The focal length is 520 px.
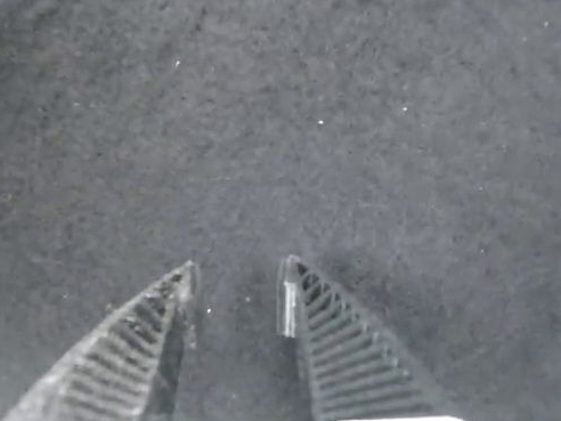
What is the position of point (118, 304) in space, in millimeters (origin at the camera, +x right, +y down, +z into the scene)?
(-45, 26, 140)

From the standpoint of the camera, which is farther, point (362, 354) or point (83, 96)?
point (83, 96)

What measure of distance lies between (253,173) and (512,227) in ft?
0.248

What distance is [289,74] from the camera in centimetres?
14.7

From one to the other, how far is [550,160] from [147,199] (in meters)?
0.116

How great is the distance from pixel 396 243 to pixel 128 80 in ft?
0.289

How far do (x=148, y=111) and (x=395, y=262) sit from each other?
3.20 inches

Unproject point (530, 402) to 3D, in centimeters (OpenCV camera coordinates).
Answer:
(7.1, 5.4, 15.2)

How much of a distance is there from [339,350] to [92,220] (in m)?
0.077

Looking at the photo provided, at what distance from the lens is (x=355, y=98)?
0.490ft

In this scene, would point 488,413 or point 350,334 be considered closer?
point 350,334

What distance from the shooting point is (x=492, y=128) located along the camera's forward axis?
6.05 inches

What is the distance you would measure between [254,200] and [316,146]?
23 mm

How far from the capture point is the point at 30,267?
13.8cm

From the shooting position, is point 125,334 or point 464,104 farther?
point 464,104

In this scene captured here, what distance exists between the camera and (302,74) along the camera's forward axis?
148 millimetres

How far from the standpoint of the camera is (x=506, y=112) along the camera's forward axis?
0.506ft

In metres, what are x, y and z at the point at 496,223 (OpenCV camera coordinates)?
(0.062, 0.004, 0.153)

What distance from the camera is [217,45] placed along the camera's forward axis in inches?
5.71

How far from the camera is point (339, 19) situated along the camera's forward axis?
14.9 cm

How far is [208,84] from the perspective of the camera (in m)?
0.145
